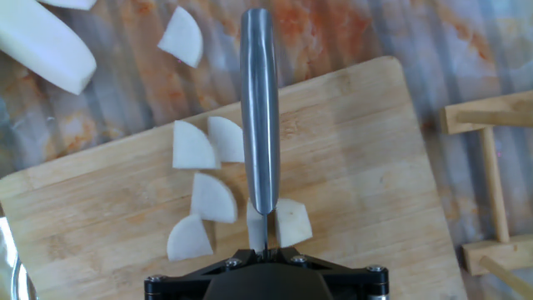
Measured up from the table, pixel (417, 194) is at 1.7 centimetres.
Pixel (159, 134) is 1.7 centimetres above the table.
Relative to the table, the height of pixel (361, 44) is 0.0 centimetres.
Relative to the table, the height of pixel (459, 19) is 0.0 centimetres.
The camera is 30.8 centimetres above the table.
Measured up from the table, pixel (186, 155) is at 2.9 centimetres.
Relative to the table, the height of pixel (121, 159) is 1.7 centimetres.
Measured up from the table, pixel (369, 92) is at 1.7 centimetres.
